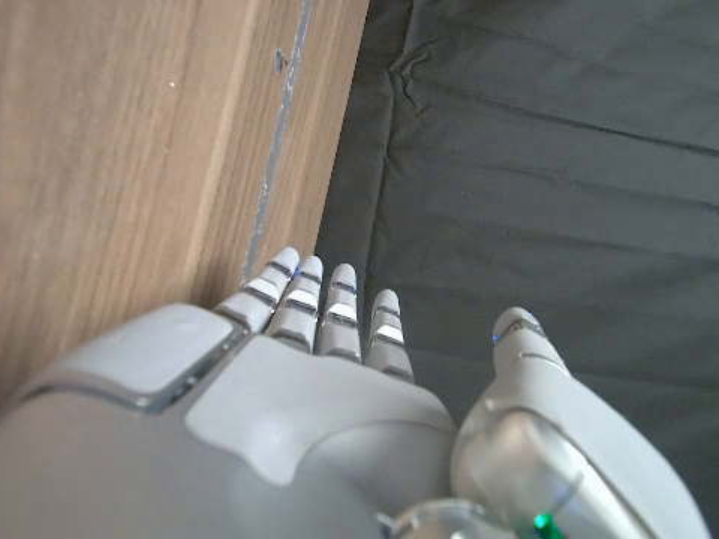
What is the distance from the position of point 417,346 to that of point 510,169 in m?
0.294

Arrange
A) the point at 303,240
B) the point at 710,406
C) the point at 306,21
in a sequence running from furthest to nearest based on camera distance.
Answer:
the point at 710,406, the point at 303,240, the point at 306,21

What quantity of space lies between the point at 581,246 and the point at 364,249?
0.342m

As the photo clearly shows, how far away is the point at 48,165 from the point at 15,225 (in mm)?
17

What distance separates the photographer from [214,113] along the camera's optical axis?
16.8 cm

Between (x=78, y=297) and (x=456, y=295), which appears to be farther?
(x=456, y=295)

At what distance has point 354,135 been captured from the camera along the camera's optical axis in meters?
0.520

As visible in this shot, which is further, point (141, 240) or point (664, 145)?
point (664, 145)

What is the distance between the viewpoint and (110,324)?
0.413 feet

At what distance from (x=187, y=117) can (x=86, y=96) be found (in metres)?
0.051

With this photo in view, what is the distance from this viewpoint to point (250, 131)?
8.31 inches

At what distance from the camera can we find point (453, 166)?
0.518 metres

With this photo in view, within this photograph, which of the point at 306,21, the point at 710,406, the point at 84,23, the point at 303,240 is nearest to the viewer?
the point at 84,23

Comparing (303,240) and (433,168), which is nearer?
(303,240)

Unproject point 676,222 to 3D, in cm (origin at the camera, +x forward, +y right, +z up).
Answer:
(51.5, 50.6, 6.9)

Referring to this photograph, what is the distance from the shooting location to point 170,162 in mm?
142

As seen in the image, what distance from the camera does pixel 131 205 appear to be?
0.411 ft

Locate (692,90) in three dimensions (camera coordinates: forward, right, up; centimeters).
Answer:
(52.4, 53.6, 26.5)

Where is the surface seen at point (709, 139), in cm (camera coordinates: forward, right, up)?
(52.0, 56.2, 19.2)

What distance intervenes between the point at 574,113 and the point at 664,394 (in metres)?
0.438

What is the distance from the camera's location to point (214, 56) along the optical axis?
15.9 cm

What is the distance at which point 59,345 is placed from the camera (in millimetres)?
107

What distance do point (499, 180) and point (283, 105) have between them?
378mm
